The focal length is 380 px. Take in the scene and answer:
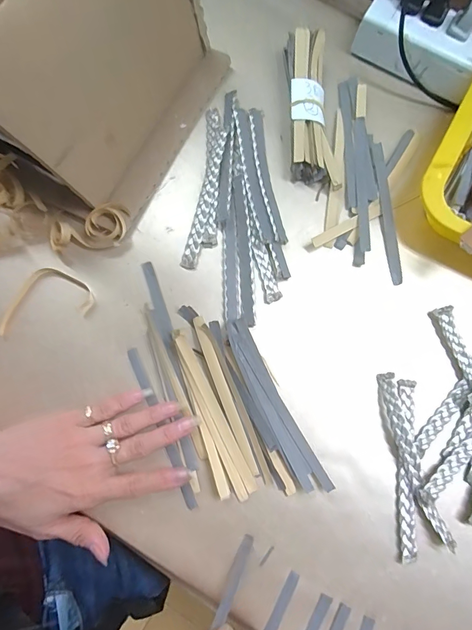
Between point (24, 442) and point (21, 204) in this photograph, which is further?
point (21, 204)

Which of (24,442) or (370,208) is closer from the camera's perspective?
(24,442)

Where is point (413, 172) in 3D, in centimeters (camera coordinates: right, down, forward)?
(16.3, -13.1, 35.1)

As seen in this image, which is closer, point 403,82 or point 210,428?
point 210,428

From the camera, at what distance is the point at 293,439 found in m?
0.30

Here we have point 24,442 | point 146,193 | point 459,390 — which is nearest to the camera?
point 24,442

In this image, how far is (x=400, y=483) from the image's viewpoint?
299 mm

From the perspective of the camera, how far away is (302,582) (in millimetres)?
286

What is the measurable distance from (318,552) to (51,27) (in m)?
0.44

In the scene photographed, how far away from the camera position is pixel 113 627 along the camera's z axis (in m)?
0.36

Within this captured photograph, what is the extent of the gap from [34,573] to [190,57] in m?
0.47

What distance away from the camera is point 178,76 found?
348 millimetres

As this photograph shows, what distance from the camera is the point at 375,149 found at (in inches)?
13.95

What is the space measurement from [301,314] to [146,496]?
0.20m

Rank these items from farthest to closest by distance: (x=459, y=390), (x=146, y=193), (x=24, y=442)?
(x=146, y=193) → (x=459, y=390) → (x=24, y=442)

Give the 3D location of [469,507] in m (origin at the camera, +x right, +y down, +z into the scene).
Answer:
(0.181, 0.148, 0.294)

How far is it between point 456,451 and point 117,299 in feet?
1.00

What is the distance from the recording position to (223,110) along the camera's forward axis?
1.179ft

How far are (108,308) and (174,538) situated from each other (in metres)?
0.19

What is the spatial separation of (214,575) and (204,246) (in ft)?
0.86

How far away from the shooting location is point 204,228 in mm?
337

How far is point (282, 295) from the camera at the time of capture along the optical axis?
33.2 centimetres

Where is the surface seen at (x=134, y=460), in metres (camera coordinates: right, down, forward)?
(-0.080, 0.116, 0.302)
